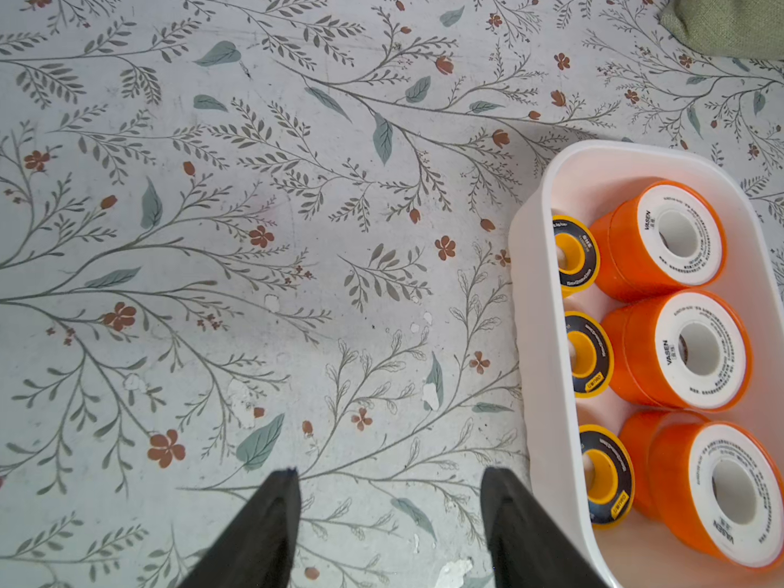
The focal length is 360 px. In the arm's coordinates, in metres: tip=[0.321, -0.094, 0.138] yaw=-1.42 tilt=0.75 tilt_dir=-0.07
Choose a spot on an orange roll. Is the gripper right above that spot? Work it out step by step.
Orange roll: at (715, 481)
Spot straight below the gripper: (357, 431)
Gap right in the image ≈ 0.221 m
Gap up in the image ≈ -0.029 m
Image right, in the arm's axes = (cos(yaw), sin(yaw)) = (cos(-1.42), sin(-1.42)) = (0.150, -0.989)
Image up, in the arm's axes = (-sin(yaw), cos(yaw)) = (0.989, 0.150)
Move = gap right × image right + gap up × image up = 0.221 × (0.150, -0.989) + (-0.029) × (0.989, 0.150) = (0.004, -0.223) m
Goal = tip + move = (0.321, -0.094) + (0.004, -0.223) = (0.325, -0.317) m
Length of the move = √(0.004² + (-0.223)²) = 0.223 m
Lined up (within 0.02 m)? 0.223 ≥ 0.02, so no
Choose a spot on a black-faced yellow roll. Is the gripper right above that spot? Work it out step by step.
Black-faced yellow roll: at (574, 242)
Spot straight below the gripper: (357, 431)
Gap right in the image ≈ 0.154 m
Gap up in the image ≈ 0.120 m
Image right, in the arm's axes = (cos(yaw), sin(yaw)) = (cos(-1.42), sin(-1.42)) = (0.150, -0.989)
Image up, in the arm's axes = (-sin(yaw), cos(yaw)) = (0.989, 0.150)
Move = gap right × image right + gap up × image up = 0.154 × (0.150, -0.989) + 0.120 × (0.989, 0.150) = (0.142, -0.134) m
Goal = tip + move = (0.321, -0.094) + (0.142, -0.134) = (0.463, -0.228) m
Length of the move = √(0.142² + (-0.134)²) = 0.195 m
Lined up (within 0.02 m)? 0.195 ≥ 0.02, so no
